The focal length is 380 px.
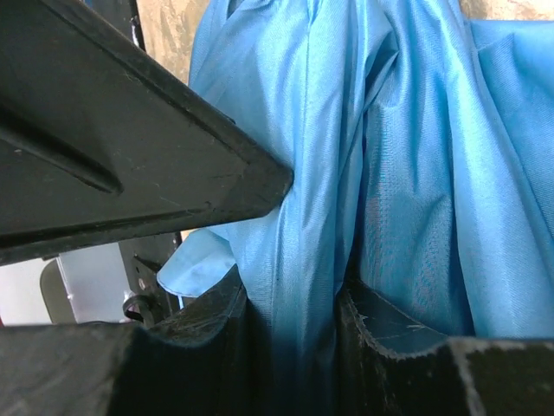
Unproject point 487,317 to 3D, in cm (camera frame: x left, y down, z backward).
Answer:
(-4.9, 2.6, -8.4)

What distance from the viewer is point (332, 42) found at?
0.089 m

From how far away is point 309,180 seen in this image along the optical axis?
0.295 ft

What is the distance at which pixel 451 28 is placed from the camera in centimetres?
8.8

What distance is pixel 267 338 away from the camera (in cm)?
9.8

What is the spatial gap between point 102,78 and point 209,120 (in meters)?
0.020

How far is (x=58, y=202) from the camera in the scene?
7.6 cm

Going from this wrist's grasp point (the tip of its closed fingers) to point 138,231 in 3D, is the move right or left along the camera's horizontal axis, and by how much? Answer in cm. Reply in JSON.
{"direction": "left", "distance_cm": 3.7}

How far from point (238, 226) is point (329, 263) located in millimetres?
28

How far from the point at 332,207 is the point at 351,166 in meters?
0.012

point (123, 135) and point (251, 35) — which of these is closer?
point (123, 135)

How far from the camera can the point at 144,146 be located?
0.076 m

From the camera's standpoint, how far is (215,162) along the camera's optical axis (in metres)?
0.083

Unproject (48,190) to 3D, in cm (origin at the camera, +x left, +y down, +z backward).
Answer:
(4.3, -0.3, -7.4)

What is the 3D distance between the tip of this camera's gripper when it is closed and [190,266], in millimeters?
42

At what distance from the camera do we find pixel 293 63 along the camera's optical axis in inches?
3.62

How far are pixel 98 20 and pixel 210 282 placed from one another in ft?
0.336

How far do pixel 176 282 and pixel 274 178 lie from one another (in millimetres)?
87

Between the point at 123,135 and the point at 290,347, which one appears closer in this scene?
the point at 123,135

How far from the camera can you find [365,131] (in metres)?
0.100

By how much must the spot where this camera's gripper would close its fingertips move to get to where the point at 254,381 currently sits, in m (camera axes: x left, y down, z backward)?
(0.013, 0.019, 0.046)

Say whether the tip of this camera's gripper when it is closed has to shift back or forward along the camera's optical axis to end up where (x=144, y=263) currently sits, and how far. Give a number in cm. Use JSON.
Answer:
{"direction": "forward", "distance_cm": 16.3}

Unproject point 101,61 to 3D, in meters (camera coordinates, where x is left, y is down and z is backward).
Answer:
(0.030, -0.026, -0.067)

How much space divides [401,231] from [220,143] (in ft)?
0.175
